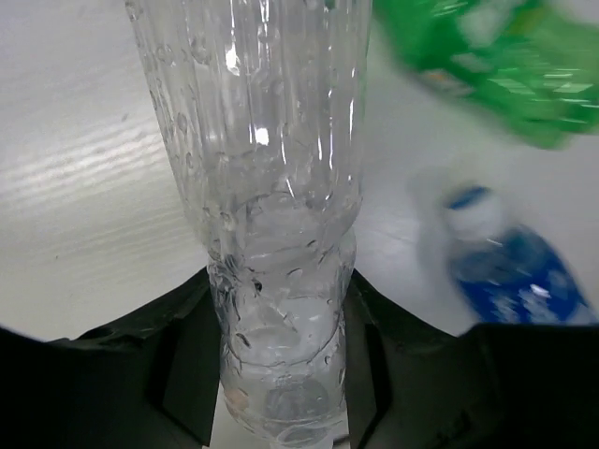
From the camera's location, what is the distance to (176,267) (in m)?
0.231

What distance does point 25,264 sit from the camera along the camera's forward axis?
0.213 metres

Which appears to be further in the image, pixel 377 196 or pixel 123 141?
pixel 377 196

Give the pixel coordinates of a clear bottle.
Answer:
(257, 131)

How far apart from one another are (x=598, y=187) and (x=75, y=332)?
15.29 inches

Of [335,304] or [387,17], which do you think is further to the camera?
[387,17]

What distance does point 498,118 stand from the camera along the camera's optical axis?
0.253 metres

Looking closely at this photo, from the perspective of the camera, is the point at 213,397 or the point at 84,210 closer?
the point at 213,397

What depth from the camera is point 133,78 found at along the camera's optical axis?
0.204 metres

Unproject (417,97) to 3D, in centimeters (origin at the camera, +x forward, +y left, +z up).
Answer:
(23.9, -7.7, 8.5)

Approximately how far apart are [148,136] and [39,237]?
86 millimetres

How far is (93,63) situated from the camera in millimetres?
198

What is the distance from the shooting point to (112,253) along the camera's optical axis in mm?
222

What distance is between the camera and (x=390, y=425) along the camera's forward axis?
0.068m

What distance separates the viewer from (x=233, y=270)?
12.8 centimetres

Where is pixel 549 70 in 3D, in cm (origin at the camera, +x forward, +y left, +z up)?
(19.0, -13.1, 8.2)

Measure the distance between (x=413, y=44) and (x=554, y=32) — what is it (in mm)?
70

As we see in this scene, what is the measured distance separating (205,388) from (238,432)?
0.617 ft
